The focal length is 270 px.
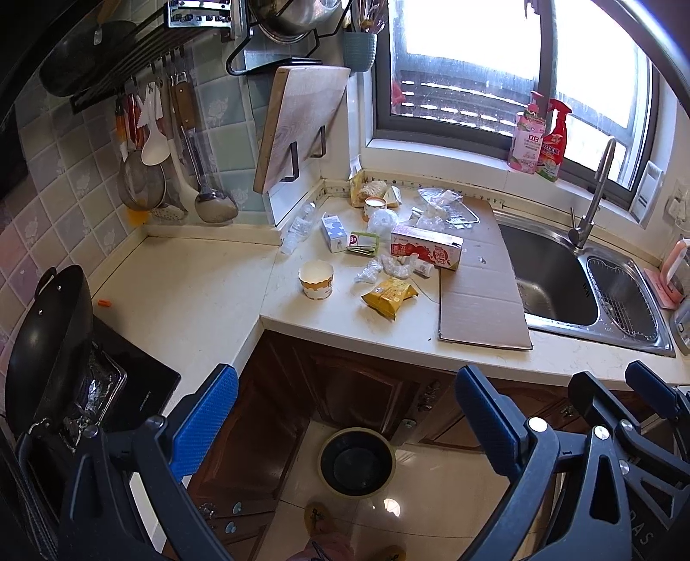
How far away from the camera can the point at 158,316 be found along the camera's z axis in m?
0.444

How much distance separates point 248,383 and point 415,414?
1.263 ft

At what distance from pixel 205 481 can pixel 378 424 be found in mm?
533

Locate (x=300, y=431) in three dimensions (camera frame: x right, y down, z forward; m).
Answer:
(-0.155, 0.499, 0.861)

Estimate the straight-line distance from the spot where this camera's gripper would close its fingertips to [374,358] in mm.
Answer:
313

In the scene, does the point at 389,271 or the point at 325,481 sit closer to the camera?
the point at 389,271

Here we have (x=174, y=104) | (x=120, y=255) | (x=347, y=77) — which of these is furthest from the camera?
(x=120, y=255)

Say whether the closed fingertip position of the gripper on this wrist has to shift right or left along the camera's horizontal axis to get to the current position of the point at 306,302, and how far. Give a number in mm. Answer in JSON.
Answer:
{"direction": "left", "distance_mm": 62}

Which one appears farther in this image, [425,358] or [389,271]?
[389,271]

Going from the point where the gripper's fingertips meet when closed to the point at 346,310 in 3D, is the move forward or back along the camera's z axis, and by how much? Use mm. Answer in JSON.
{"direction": "forward", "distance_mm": 301}

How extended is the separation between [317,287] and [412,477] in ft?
2.844

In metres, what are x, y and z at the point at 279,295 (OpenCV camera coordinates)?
(-0.112, 0.005, 0.461)

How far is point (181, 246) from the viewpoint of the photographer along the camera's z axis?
1.974 ft

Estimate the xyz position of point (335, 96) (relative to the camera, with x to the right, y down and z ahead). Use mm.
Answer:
(-17, -432, 469)

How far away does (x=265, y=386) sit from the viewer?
1.772ft

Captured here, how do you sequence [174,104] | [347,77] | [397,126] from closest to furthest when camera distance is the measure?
[174,104] < [347,77] < [397,126]

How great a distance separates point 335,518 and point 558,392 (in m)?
0.855

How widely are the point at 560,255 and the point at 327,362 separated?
28.08 inches

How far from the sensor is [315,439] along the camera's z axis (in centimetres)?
93.9

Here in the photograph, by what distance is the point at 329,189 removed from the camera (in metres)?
0.711

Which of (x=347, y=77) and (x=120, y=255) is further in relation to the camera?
(x=120, y=255)

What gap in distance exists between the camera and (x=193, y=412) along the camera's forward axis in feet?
0.241

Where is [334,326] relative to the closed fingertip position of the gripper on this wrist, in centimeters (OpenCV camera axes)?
(-1.3, 1.8, 27.9)

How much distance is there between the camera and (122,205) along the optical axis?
542 millimetres

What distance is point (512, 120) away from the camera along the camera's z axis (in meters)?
0.602

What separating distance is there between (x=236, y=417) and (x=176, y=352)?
16.3 cm

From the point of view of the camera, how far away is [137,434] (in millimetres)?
55
